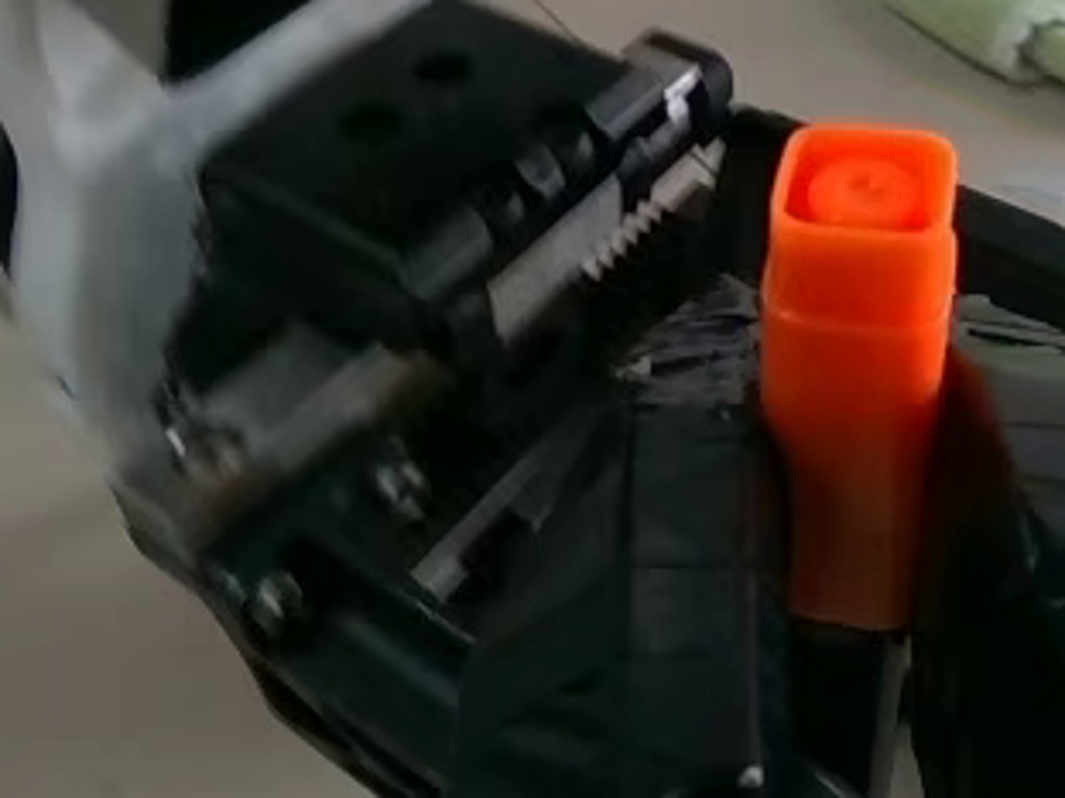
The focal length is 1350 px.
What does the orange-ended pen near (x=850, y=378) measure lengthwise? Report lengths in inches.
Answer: 1.2 in, roughly.
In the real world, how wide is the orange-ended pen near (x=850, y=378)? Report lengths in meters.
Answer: My estimate is 0.010 m.
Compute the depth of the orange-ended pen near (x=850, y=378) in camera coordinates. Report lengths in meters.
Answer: Looks like 0.078 m.
